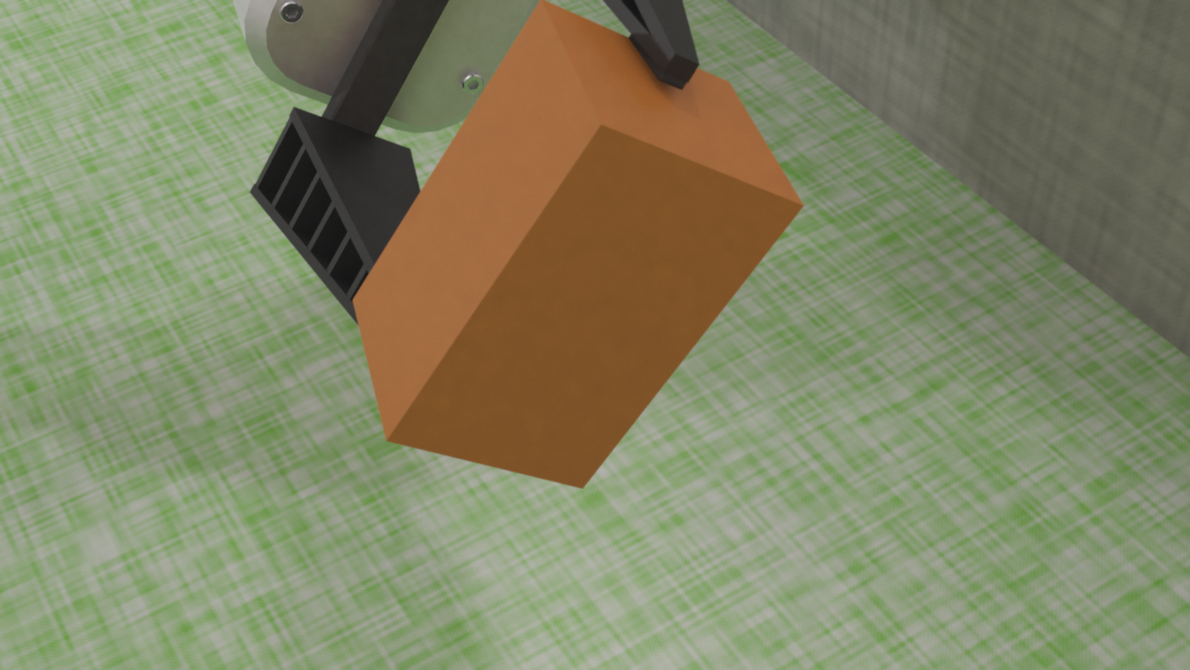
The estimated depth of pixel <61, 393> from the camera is 513 mm.
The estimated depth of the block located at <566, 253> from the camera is 227 mm.
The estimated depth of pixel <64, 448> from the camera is 496 mm.
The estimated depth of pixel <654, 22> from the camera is 239 mm.
